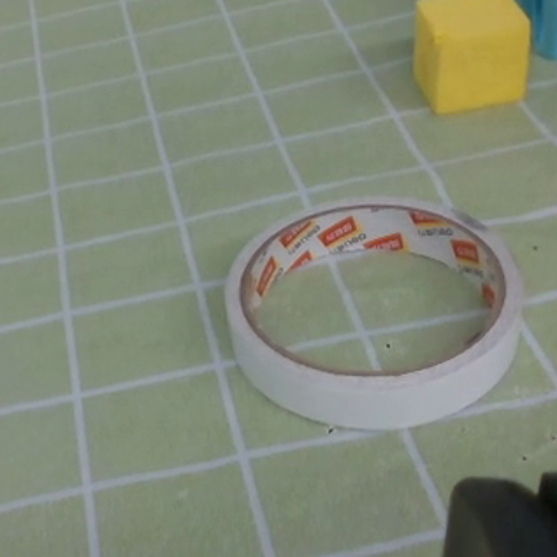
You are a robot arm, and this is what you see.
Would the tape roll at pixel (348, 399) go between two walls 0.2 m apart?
yes

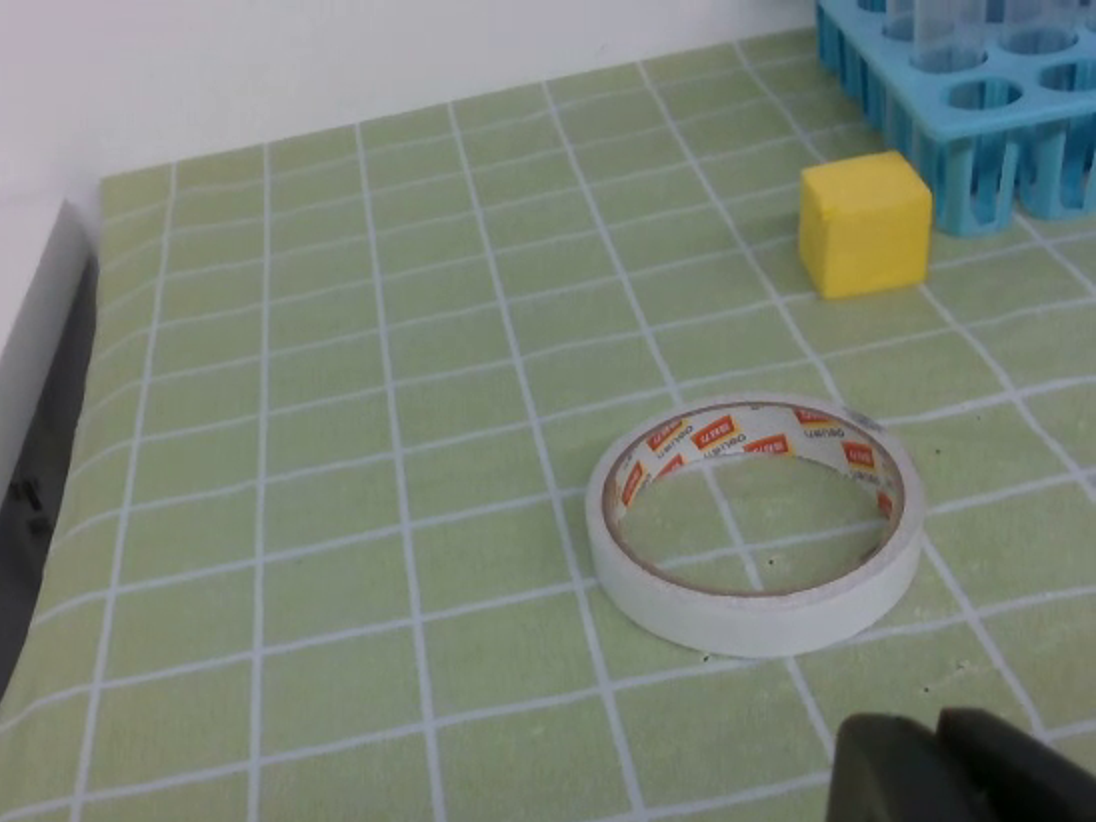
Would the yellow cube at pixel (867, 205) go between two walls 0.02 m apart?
no

